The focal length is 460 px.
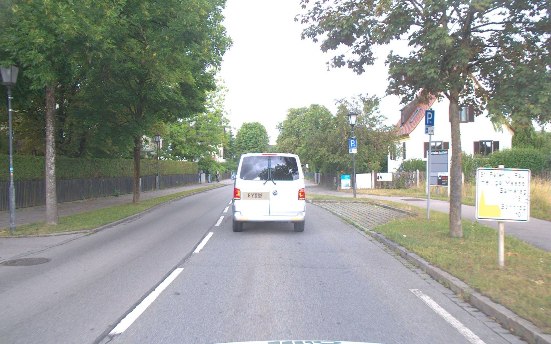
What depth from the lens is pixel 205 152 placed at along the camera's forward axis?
50.9m

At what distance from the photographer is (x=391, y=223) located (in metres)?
12.8

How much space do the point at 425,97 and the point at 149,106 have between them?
508 inches

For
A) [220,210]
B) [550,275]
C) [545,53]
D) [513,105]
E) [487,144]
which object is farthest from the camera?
[487,144]

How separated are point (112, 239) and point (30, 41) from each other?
4.56 m

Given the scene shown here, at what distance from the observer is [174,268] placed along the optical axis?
292 inches

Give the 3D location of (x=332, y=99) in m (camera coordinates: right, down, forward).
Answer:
(3.50, -4.38, 30.70)

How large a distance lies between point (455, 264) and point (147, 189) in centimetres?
2954

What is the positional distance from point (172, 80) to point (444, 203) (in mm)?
11778

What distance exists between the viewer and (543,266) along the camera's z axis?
6.99 meters

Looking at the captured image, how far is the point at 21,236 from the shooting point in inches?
449

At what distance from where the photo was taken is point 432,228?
438 inches

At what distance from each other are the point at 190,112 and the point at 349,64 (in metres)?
12.7

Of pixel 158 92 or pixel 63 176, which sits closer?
pixel 158 92

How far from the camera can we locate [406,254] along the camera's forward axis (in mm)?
8525

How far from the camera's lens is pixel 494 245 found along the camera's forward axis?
871 cm

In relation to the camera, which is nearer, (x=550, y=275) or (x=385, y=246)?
(x=550, y=275)

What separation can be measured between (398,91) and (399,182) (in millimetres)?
20041

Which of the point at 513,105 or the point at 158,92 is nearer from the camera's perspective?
the point at 513,105

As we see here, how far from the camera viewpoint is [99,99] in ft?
63.2

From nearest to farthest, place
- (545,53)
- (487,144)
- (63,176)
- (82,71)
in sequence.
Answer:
(545,53) → (82,71) → (63,176) → (487,144)

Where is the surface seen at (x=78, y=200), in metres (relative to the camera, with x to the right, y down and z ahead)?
(-9.94, 1.47, 22.89)

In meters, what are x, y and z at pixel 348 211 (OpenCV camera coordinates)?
(2.58, 1.53, 17.40)
